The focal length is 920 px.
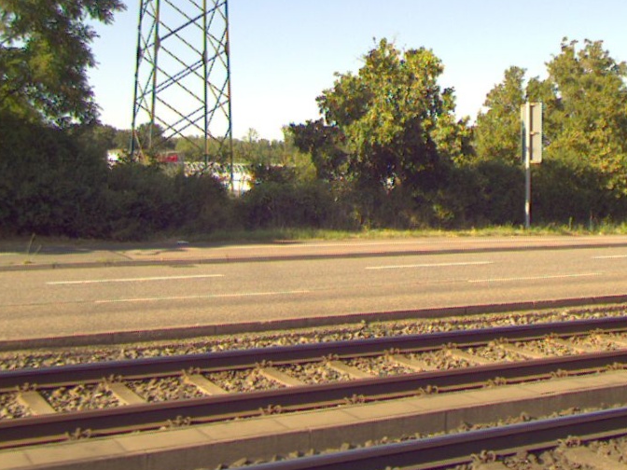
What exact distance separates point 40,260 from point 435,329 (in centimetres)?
1089

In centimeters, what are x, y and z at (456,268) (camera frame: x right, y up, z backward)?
(243, -53, -1562)

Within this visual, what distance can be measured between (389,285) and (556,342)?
3877 millimetres

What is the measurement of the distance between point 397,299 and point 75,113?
1521 centimetres

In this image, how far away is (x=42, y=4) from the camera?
21.4 metres

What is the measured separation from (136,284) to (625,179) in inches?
1060

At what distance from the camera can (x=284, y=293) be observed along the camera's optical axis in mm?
11926

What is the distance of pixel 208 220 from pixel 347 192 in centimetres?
524

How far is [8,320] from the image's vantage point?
31.2 ft

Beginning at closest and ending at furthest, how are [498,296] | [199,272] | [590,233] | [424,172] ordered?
[498,296] → [199,272] → [590,233] → [424,172]

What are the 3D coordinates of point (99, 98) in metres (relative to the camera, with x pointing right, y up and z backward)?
(-5.59, 3.44, -23.97)

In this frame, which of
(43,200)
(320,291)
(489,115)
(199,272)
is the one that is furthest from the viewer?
(489,115)

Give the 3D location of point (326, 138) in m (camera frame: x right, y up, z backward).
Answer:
(0.39, 2.77, -27.22)

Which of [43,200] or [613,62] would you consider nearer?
[43,200]

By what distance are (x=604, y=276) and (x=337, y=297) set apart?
5.01 m

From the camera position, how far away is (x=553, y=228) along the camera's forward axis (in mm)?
27144

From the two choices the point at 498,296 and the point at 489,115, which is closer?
the point at 498,296

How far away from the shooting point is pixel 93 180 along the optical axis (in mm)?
22466

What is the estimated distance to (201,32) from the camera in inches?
2149

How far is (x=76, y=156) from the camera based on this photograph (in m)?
23.2

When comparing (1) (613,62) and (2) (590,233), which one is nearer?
(2) (590,233)

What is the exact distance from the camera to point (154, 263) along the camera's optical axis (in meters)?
16.9

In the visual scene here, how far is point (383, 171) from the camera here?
29.1 metres
